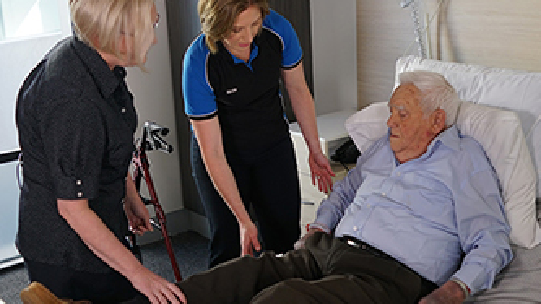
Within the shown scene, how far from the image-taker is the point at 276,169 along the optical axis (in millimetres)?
2533

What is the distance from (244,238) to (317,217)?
0.87 ft

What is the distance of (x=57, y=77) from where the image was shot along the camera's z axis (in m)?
1.60

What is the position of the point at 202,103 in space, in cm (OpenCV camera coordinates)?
(-22, -16, 230)

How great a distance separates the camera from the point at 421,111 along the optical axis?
7.12 feet

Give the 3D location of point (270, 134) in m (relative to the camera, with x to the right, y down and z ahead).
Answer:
(0.00, -0.06, 2.50)

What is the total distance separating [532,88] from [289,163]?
876 mm

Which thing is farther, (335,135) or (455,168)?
(335,135)

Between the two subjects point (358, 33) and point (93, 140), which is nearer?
point (93, 140)

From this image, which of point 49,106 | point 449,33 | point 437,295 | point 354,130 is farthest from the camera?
point 449,33

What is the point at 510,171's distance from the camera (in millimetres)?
2149

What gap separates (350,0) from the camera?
358 cm

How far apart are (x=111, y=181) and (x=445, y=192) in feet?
3.15

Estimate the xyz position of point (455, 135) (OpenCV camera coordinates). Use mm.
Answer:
(563, -49, 2179)

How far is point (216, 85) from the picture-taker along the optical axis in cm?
235

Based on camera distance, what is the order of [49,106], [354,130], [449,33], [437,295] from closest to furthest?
1. [49,106]
2. [437,295]
3. [354,130]
4. [449,33]

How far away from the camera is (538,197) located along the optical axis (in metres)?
2.31

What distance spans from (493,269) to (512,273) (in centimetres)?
15

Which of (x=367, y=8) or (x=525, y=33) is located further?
(x=367, y=8)

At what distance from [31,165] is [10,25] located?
2.00m

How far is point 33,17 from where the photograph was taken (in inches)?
140

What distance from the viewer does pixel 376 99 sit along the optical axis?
3579mm

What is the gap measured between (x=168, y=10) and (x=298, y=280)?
2137 millimetres
